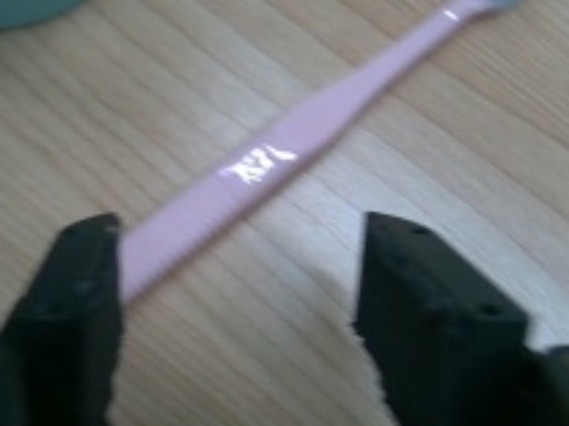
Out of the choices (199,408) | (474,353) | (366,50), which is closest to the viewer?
(474,353)

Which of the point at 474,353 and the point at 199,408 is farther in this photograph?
the point at 199,408

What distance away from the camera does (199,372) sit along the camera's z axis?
5.11 inches

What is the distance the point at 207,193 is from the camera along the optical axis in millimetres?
139

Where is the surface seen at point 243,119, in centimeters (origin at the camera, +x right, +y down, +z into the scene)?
(-1.0, -2.2, 14.3)

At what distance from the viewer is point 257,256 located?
13.6cm

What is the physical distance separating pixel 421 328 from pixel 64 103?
0.104 metres

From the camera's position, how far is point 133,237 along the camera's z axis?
0.134 m

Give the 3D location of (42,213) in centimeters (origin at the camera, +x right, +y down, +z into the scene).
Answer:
(-5.8, 0.0, 13.6)

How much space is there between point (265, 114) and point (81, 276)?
0.257 feet

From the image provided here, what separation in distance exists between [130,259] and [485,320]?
8.3 cm

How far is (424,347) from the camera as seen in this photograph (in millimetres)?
79

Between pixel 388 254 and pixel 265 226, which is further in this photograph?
pixel 265 226

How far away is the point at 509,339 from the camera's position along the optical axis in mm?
74

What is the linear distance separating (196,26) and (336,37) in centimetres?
3.4

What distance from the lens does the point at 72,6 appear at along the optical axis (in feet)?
0.478

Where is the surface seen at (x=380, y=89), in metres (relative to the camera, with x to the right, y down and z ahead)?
(0.022, -0.029, 0.145)

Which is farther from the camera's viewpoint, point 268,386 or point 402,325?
point 268,386

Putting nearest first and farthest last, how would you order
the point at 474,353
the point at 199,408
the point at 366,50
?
the point at 474,353
the point at 199,408
the point at 366,50

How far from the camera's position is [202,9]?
14.9 cm

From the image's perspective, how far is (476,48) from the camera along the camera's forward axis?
150 mm

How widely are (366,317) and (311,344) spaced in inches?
1.46
